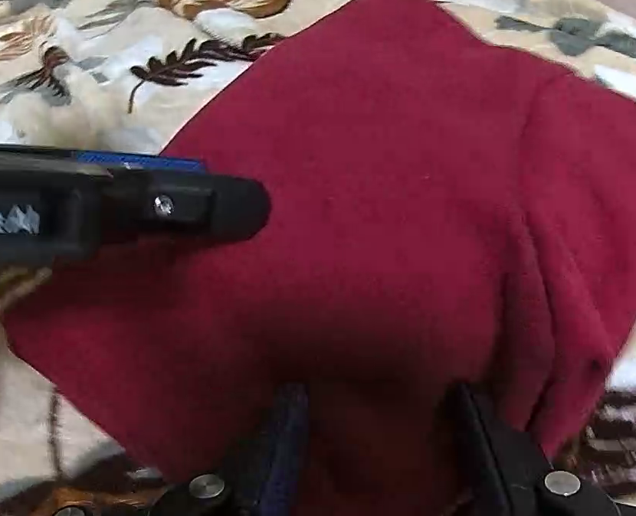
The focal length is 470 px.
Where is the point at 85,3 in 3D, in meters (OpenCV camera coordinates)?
(-0.296, -0.313, 0.474)

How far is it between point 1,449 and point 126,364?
7.0cm

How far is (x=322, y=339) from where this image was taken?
12.2cm

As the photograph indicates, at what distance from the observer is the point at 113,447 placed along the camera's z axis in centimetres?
13.7

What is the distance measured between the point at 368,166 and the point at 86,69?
301mm

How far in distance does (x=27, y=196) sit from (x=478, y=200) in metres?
0.115

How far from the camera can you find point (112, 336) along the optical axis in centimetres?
13.9

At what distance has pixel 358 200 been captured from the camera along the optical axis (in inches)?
5.56

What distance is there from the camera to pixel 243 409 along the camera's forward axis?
0.124m

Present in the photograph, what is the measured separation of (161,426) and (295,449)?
0.166 ft

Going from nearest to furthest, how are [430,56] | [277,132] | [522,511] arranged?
[522,511] < [277,132] < [430,56]

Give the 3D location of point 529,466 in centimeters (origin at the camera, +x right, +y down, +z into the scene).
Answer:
(4.0, 4.0, 7.8)

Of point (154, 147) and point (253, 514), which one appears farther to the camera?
point (154, 147)

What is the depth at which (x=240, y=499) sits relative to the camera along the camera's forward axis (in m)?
0.075

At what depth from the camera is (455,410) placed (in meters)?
0.107

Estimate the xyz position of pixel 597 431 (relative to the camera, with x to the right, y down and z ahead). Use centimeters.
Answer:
(8.9, 5.6, 12.5)

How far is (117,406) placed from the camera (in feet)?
0.431

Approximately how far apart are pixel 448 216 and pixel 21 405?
166mm

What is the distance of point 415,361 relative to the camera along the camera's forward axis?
4.55 inches

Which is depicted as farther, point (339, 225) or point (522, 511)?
point (339, 225)

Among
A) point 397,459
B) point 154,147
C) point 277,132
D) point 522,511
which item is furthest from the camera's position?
point 154,147

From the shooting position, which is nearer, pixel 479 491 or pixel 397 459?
pixel 479 491

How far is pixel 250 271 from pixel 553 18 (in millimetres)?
409
